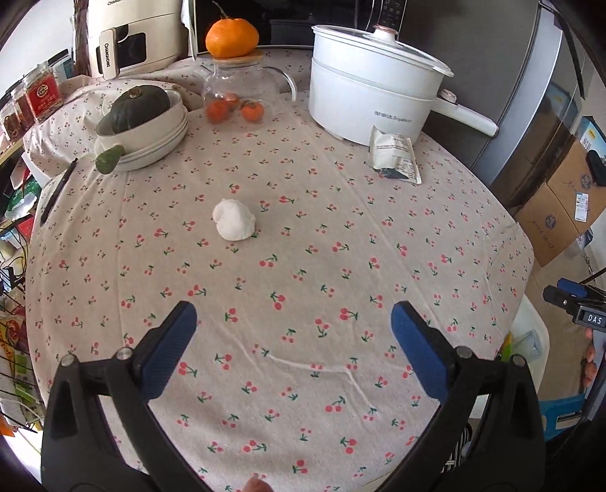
After a horizontal mirror of the image, is the empty white-and-grey packet near <395, 158> found to the right or left of the dark squash?
left
If this photo were rotated 90 degrees clockwise, would the dark squash end up above or below the crumpled white tissue?
above
If the empty white-and-grey packet near <395, 158> tows the crumpled white tissue behind it, which way is the pair heading in the image, right or left?
right
